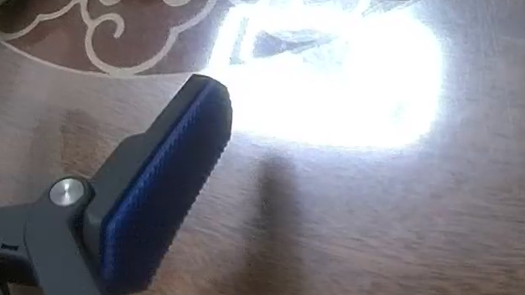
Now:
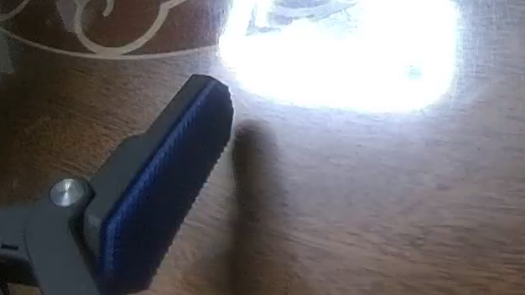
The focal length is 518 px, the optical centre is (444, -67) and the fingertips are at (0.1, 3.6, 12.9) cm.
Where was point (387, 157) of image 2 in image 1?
[383, 168]
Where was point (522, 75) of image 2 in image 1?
[508, 97]
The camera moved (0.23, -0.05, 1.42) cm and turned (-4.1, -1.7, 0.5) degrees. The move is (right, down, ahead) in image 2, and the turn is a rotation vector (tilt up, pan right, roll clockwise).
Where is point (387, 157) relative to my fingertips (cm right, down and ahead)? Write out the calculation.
Same point in image 1: (383, 168)
Lens distortion: too large to triangulate
Depth: about 11.1 cm
Right of the camera: about -1.3 cm
Down from the camera: about 5.2 cm
Offset = (right, down, depth) - fingertips = (-1.3, 5.2, 11.1) - (0.1, 3.6, 12.9) = (-1.4, 1.6, -1.8) cm
Would closing now pinch that exact spot? yes
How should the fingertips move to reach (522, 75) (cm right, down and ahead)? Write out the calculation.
Same point in image 1: (508, 97)
Lens distortion: too large to triangulate
Depth: about 12.2 cm
Right of the camera = (x - centre x) * depth / focal length = (522 - 444) * 12.2 / 518 = 1.8 cm
Down from the camera = (y - centre y) * depth / focal length = (75 - (-67)) * 12.2 / 518 = 3.3 cm
Offset = (right, down, depth) - fingertips = (1.8, 3.3, 12.2) - (0.1, 3.6, 12.9) = (1.7, -0.3, -0.7) cm
Would closing now pinch that exact spot? yes
